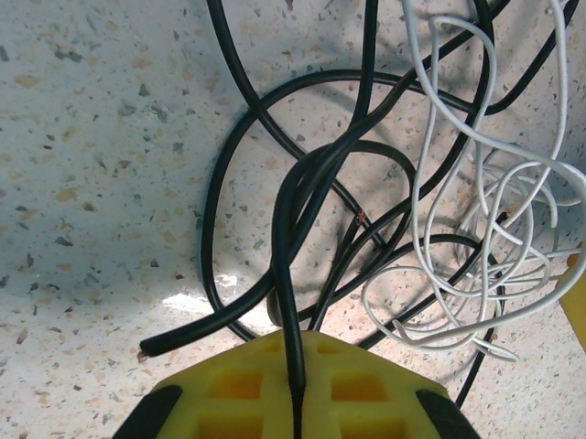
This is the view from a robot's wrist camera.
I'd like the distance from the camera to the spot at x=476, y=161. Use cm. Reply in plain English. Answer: The spot at x=476, y=161 sits about 13.3 centimetres away.
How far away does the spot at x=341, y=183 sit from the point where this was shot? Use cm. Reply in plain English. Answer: It's roughly 11.7 centimetres from the lens.
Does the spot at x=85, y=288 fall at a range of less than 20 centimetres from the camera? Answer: Yes.
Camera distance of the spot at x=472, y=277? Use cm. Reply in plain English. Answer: Looks like 16.1 centimetres.
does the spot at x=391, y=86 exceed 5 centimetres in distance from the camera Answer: Yes.
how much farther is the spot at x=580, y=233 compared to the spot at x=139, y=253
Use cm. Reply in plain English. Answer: The gap is 9.1 centimetres.
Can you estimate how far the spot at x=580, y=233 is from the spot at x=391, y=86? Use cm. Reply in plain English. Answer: About 15.3 centimetres.
